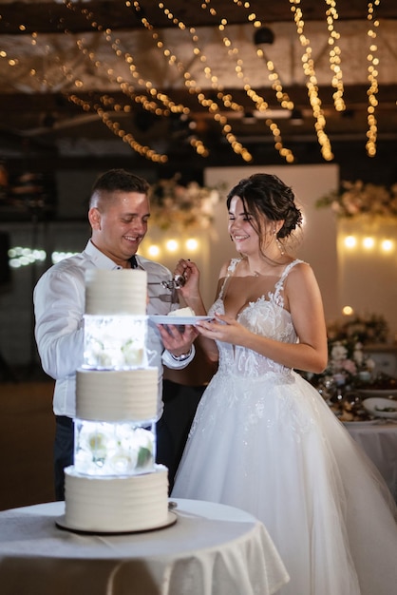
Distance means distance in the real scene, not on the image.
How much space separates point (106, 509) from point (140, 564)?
8.4 inches

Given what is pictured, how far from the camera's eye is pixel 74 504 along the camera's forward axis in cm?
233

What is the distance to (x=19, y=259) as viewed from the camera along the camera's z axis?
16.3 metres

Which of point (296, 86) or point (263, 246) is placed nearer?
point (263, 246)

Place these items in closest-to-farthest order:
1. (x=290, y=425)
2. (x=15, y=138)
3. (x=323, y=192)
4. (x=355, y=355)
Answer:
(x=290, y=425), (x=355, y=355), (x=323, y=192), (x=15, y=138)

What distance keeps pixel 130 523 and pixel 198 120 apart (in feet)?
36.8

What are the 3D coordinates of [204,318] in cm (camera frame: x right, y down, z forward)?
(2, 6, 277)

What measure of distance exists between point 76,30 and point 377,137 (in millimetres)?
8032

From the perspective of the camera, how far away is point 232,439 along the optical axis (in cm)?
346

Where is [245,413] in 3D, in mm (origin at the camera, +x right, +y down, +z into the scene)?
(170, 419, 3459)

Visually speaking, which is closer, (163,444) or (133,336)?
(133,336)

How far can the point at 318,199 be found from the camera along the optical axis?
12109 mm

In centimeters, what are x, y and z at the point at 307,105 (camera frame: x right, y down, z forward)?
(122, -216, 1077)

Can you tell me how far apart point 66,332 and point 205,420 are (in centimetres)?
73

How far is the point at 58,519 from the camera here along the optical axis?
95.3 inches

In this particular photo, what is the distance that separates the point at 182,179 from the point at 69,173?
1979 millimetres

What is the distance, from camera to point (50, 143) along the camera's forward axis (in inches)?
612

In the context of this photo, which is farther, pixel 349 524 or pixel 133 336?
pixel 349 524

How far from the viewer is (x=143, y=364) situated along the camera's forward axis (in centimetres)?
238

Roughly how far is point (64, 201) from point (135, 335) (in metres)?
14.1

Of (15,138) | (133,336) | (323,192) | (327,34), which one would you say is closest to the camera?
(133,336)

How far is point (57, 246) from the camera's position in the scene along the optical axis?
639 inches

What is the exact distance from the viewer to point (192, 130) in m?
12.8
